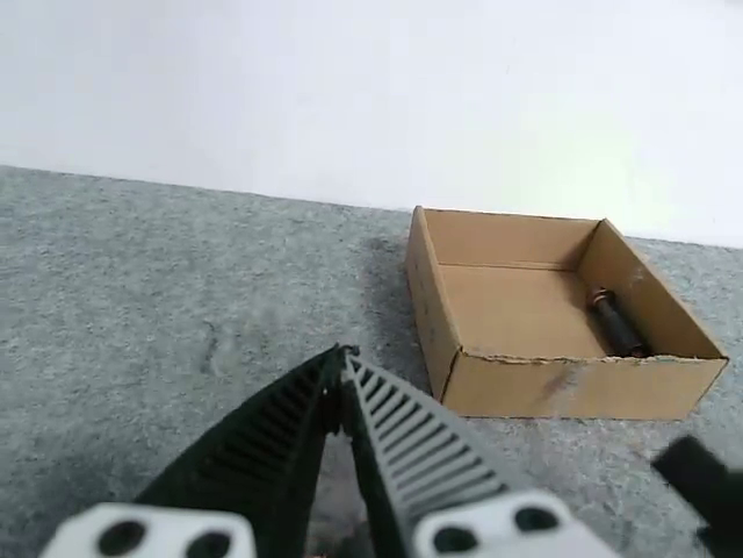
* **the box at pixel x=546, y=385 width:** 16 cm
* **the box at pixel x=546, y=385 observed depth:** 27 cm
